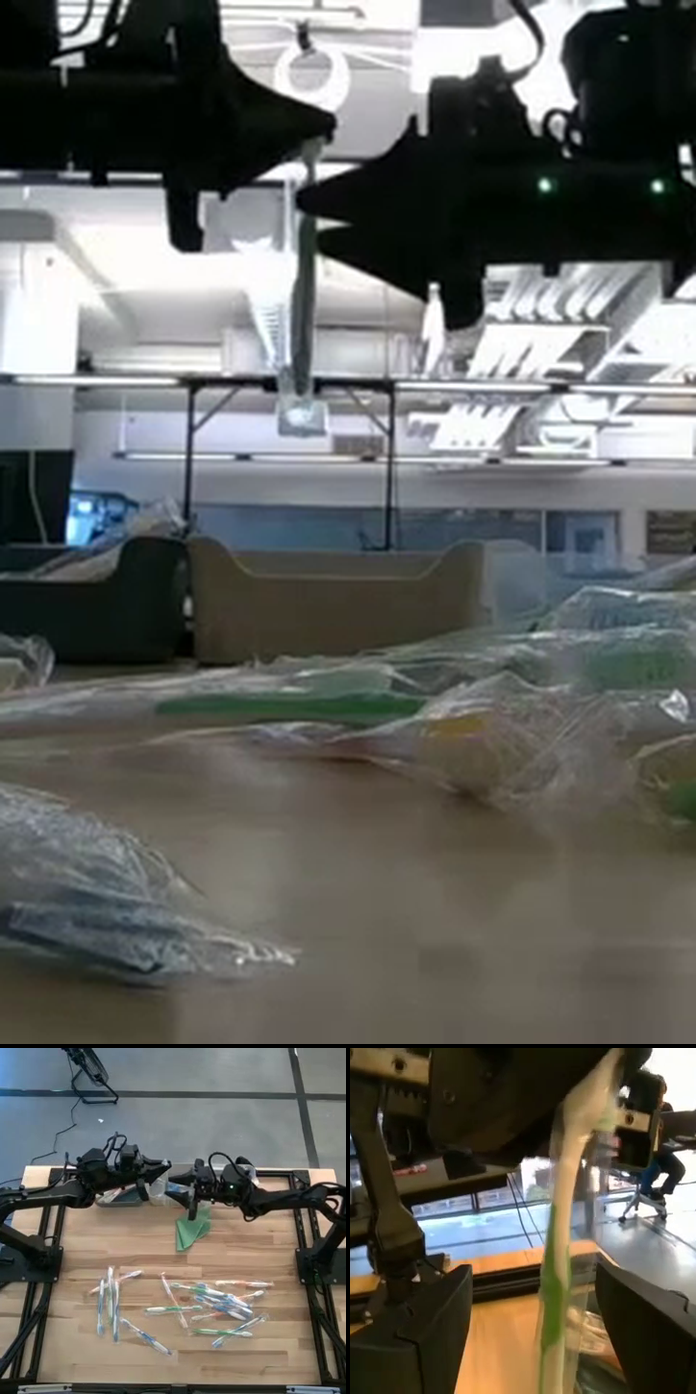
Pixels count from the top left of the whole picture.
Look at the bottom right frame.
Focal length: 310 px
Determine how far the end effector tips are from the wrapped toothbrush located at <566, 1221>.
Estimated at 24 mm.
